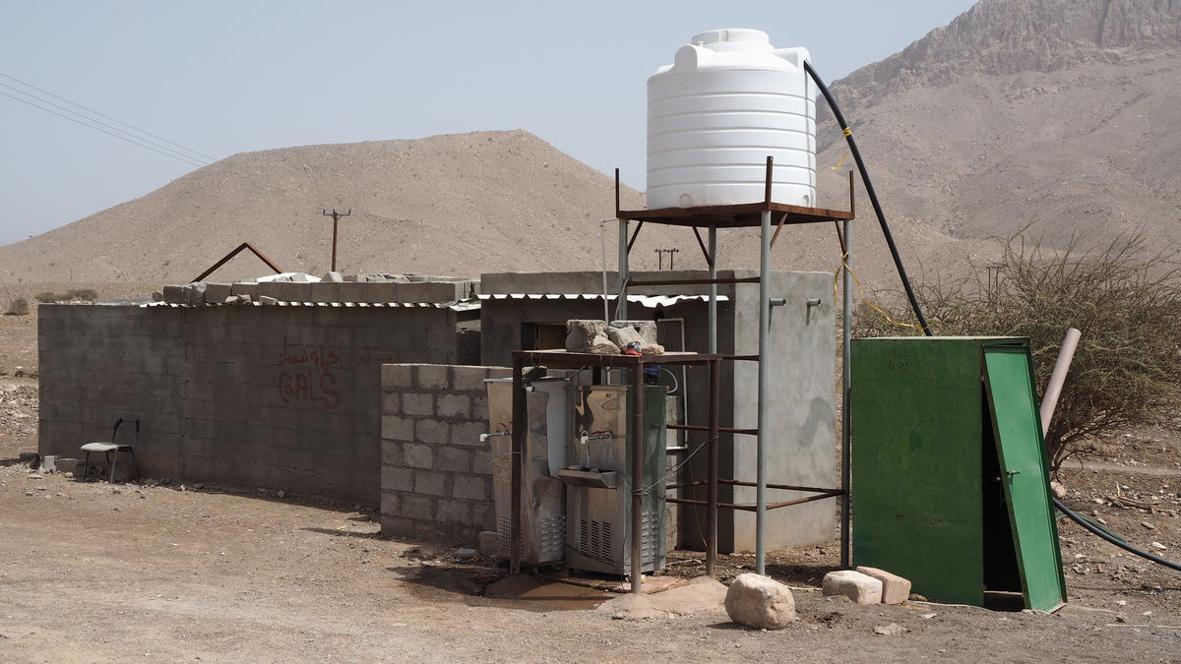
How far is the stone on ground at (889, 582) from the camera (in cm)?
727.3
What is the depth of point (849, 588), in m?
7.180
